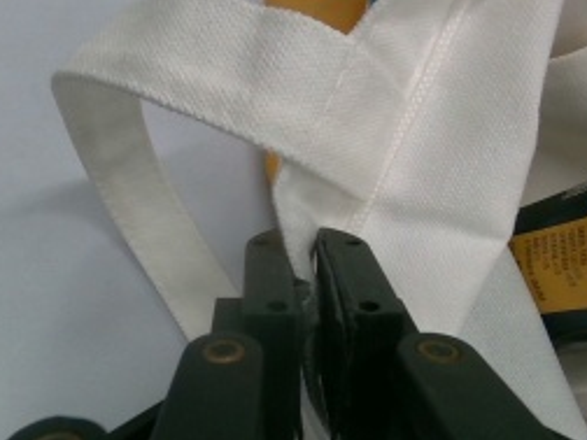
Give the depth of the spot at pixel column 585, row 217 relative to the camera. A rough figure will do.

The camera is 15 cm from the spot at pixel column 585, row 217.

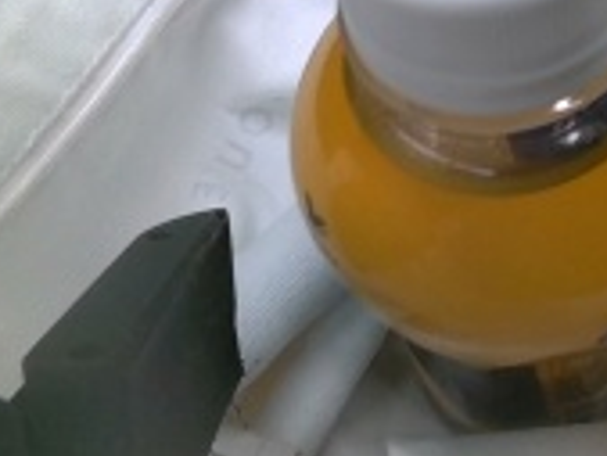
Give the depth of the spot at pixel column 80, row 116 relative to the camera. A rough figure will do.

The camera is 18 cm from the spot at pixel column 80, row 116.

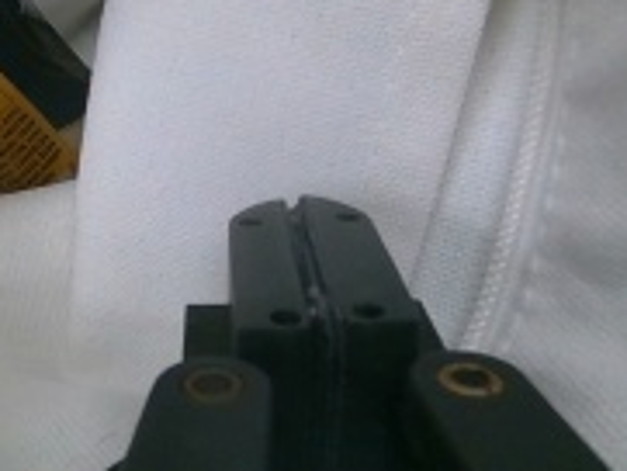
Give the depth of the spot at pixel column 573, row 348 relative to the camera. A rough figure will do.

The camera is 10 cm from the spot at pixel column 573, row 348.

